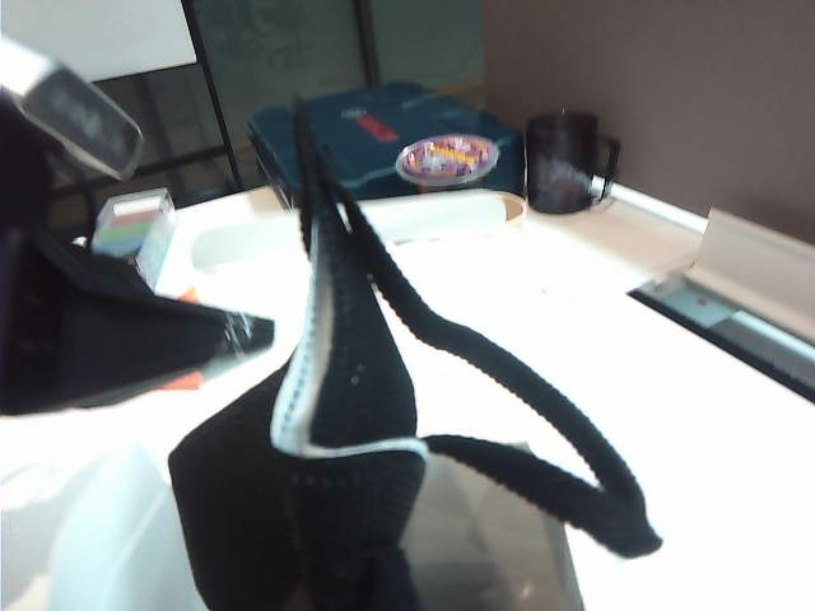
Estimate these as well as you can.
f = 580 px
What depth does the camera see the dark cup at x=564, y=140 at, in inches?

25.1in

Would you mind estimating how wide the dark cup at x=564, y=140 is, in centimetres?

9.6cm

